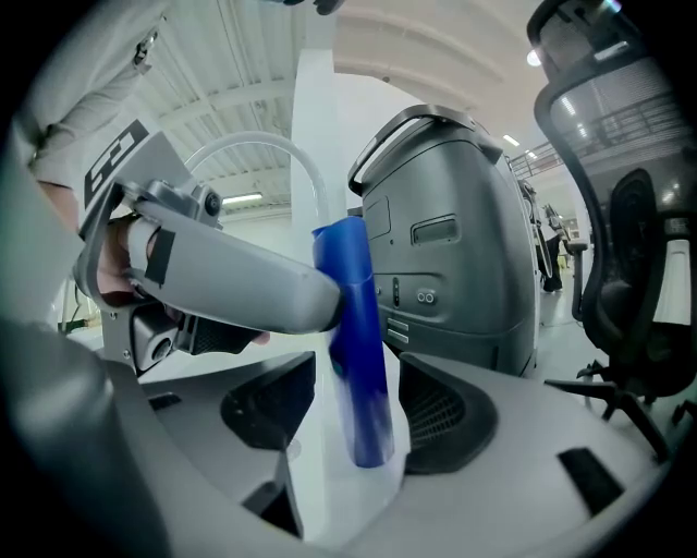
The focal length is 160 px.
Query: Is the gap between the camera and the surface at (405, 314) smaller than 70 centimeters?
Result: Yes
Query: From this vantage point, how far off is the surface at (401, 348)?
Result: 48.8 centimeters
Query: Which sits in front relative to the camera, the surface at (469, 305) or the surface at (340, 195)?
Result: The surface at (469, 305)
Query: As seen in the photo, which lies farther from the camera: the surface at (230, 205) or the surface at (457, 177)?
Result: The surface at (230, 205)
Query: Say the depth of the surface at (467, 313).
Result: 31.3 centimeters
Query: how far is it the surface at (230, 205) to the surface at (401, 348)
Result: 512.2 centimeters
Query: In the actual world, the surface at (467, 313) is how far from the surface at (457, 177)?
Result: 30.6 centimeters
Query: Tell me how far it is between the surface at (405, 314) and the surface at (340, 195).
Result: 56.1 centimeters
